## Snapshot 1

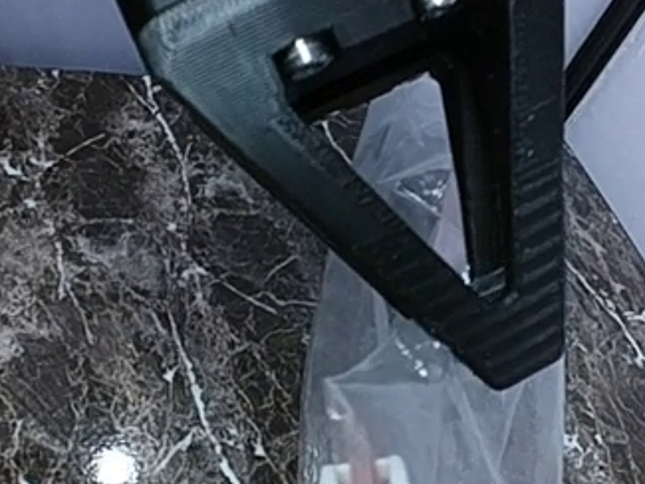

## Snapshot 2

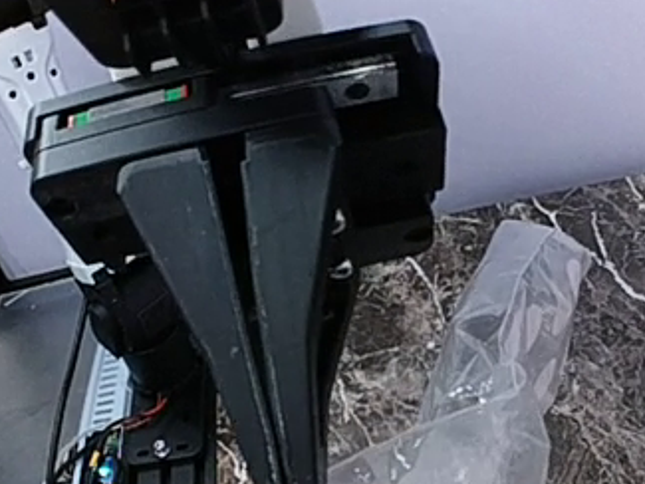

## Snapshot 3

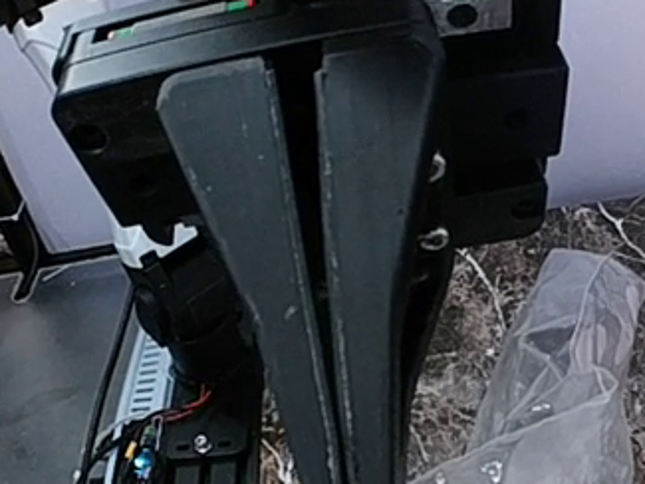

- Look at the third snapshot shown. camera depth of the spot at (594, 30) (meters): 0.625
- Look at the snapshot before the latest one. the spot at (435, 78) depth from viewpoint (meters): 0.155
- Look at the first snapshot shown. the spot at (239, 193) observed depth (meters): 0.536
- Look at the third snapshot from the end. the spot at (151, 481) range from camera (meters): 0.356
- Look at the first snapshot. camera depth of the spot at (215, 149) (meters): 0.563
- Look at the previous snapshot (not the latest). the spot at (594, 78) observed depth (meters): 0.707
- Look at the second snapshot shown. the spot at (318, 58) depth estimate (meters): 0.152
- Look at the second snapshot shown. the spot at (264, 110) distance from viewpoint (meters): 0.143
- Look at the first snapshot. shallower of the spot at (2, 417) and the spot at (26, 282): spot at (2, 417)
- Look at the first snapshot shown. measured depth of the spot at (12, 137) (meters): 0.487
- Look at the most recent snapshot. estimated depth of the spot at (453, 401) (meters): 0.517
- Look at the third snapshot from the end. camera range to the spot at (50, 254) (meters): 0.432
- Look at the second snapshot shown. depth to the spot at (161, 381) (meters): 0.573
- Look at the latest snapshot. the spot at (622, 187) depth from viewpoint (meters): 0.731
